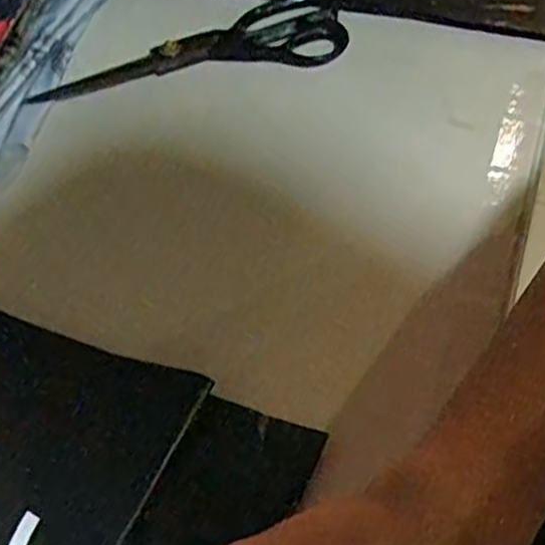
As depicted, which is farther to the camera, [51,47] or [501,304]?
[51,47]

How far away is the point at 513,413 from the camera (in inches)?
10.80

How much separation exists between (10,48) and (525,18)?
373mm

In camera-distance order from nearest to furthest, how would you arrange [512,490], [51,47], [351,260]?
[512,490], [351,260], [51,47]

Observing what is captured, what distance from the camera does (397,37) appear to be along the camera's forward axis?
0.529 meters

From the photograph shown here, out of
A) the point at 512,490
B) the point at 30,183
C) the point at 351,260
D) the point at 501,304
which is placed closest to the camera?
the point at 512,490

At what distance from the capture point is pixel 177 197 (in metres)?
0.459

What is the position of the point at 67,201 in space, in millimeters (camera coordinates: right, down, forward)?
(-131, -46, 470)

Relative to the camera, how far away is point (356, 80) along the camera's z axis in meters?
0.510

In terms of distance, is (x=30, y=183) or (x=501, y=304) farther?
(x=30, y=183)

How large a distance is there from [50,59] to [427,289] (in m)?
0.317

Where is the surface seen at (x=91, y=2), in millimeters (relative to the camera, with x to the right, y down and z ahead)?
(-137, -205, 554)

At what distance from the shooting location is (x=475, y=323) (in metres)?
0.377

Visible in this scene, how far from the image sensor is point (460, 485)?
0.257 metres

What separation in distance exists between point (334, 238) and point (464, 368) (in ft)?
0.397

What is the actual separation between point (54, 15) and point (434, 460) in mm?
427

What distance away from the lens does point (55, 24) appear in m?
0.523

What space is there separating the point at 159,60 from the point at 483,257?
27.6 centimetres

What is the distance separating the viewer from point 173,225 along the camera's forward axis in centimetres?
46.1

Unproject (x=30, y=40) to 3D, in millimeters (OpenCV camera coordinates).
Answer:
(-168, -162, 512)

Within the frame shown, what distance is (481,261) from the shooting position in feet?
1.329

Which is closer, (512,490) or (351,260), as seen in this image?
(512,490)

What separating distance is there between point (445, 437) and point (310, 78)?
32.8 centimetres
